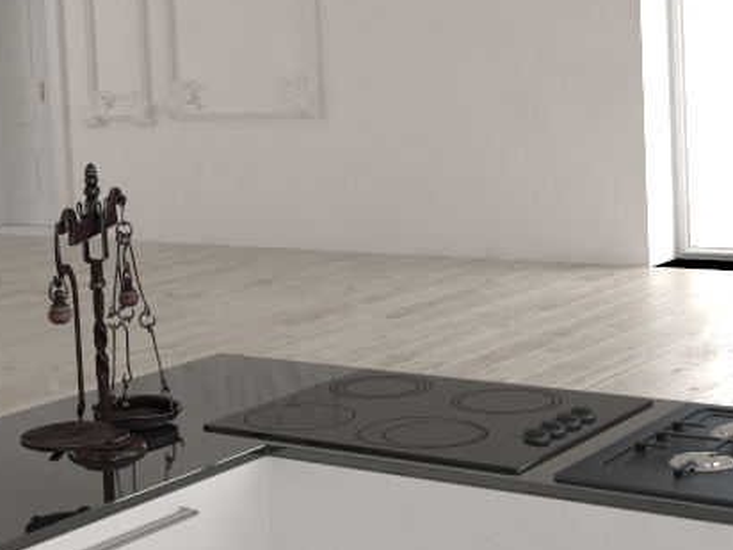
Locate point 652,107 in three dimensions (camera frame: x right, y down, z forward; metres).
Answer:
(1.87, -1.10, 10.31)

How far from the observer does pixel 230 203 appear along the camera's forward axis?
12.3 m

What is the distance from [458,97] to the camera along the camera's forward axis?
10973mm

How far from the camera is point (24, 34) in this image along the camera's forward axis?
1408 cm

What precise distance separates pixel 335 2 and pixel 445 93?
3.75ft

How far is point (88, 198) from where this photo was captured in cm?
258

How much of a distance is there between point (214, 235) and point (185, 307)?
2.95 metres

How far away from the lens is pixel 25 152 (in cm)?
1430

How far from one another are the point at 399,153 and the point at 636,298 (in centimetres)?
269

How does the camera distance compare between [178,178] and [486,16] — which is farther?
[178,178]

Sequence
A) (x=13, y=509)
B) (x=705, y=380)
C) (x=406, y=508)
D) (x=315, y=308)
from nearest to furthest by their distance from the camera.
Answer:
(x=13, y=509), (x=406, y=508), (x=705, y=380), (x=315, y=308)

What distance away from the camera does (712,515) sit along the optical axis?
7.33 feet

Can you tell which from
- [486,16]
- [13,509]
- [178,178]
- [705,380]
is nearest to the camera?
[13,509]

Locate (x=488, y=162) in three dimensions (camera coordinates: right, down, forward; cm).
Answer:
(84, -78, 1092)

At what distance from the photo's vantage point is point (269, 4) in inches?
464

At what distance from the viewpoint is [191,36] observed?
1226 cm

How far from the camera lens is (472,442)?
2604 mm

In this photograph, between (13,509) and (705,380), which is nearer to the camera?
(13,509)

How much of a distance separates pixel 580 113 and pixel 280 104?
98.9 inches

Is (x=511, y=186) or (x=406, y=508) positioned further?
(x=511, y=186)

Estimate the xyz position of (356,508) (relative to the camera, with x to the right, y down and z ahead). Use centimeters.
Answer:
(-2, 37, 258)

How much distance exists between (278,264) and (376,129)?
4.02 feet

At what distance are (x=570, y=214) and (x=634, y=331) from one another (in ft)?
8.30
